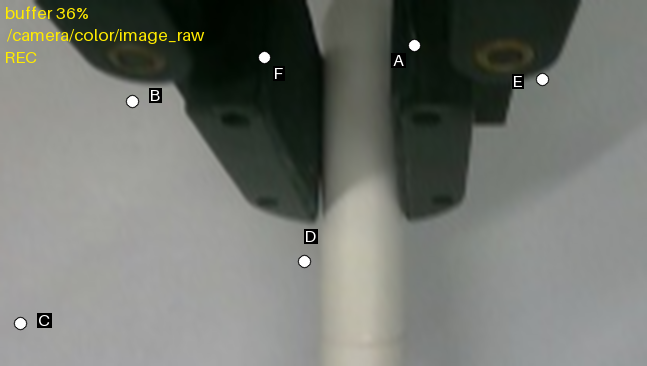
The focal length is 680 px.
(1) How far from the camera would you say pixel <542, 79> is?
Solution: 119 millimetres
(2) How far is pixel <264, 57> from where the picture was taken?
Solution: 76 millimetres
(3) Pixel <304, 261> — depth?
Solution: 134 millimetres
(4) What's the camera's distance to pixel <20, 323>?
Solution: 149 millimetres
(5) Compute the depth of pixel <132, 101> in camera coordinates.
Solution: 136 millimetres
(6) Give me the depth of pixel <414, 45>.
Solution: 75 millimetres
